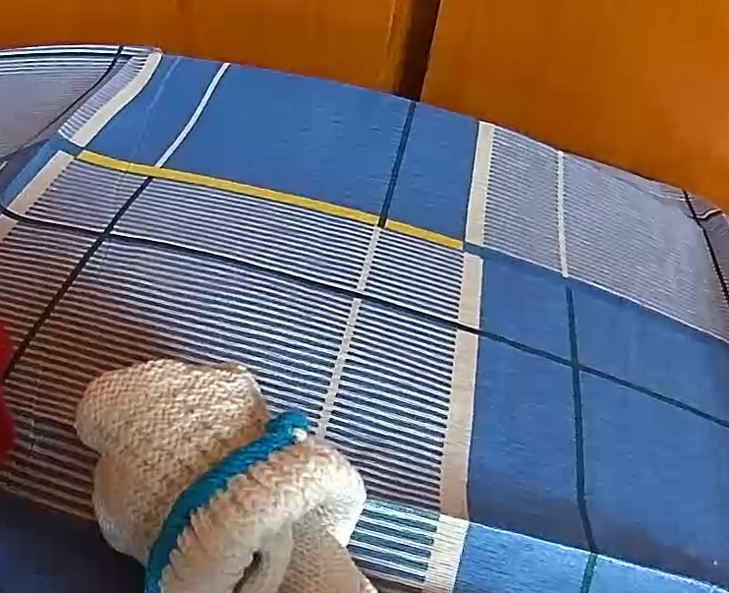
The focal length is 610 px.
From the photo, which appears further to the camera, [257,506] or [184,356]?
[184,356]

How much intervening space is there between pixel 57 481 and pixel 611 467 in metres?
0.16

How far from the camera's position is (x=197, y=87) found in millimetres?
285

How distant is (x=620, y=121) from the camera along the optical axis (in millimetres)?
342

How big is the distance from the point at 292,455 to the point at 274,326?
0.09 meters

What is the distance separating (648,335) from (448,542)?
0.458ft

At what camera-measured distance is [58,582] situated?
11.3cm

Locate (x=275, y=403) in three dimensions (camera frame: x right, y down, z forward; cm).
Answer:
(-2.5, 3.0, 16.5)

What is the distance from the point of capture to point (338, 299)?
20.2 centimetres

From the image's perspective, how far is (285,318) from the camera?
19.1 cm

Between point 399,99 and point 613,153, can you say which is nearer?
point 399,99

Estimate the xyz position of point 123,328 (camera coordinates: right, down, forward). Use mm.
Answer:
(-73, 8, 174)

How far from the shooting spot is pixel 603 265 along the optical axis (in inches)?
10.14

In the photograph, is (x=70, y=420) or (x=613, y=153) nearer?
(x=70, y=420)

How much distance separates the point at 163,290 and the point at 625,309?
180 mm

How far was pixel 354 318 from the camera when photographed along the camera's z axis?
0.20 meters

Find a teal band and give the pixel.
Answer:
(221, 475)

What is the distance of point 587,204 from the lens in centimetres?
28.4

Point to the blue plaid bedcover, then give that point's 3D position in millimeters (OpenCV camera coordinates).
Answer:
(632, 422), at (94, 37, 193)
